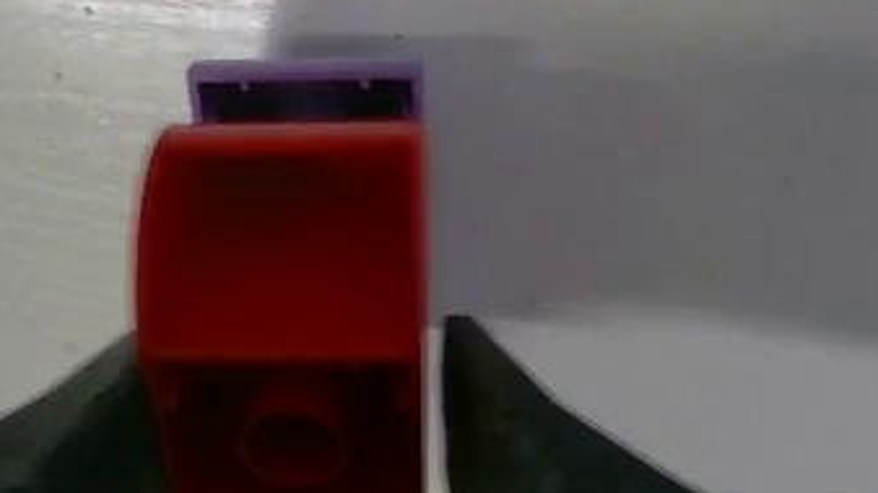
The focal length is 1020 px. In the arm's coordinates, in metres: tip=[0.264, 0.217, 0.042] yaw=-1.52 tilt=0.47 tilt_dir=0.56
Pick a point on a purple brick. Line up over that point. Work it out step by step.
Purple brick: at (302, 81)
Going straight down, the gripper lands at: (311, 339)
Gap right in the image ≈ -0.006 m
Gap up in the image ≈ 0.032 m
Image right, in the arm's axes = (cos(yaw), sin(yaw)) = (cos(-1.52), sin(-1.52)) = (0.051, -0.999)
Image up, in the arm's axes = (-sin(yaw), cos(yaw)) = (0.999, 0.051)
Move = gap right * image right + gap up * image up = -0.006 * (0.051, -0.999) + 0.032 * (0.999, 0.051) = (0.032, 0.008) m
Goal = tip + move = (0.264, 0.217) + (0.032, 0.008) = (0.296, 0.225) m
Distance to move = sqrt(0.032^2 + 0.008^2) = 0.033 m
Lined up already (within 0.02 m)? 0.033 >= 0.02, so no
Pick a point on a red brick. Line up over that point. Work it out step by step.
Red brick: at (287, 284)
Going straight down, the gripper lands at: (311, 339)
Gap right in the image ≈ 0.002 m
Gap up in the image ≈ 0.019 m
Image right, in the arm's axes = (cos(yaw), sin(yaw)) = (cos(-1.52), sin(-1.52)) = (0.051, -0.999)
Image up, in the arm's axes = (-sin(yaw), cos(yaw)) = (0.999, 0.051)
Move = gap right * image right + gap up * image up = 0.002 * (0.051, -0.999) + 0.019 * (0.999, 0.051) = (0.019, -0.001) m
Goal = tip + move = (0.264, 0.217) + (0.019, -0.001) = (0.283, 0.216) m
Distance to move = sqrt(0.019^2 + (-0.001)^2) = 0.019 m
Lined up already (within 0.02 m)? 0.019 < 0.02, so yes
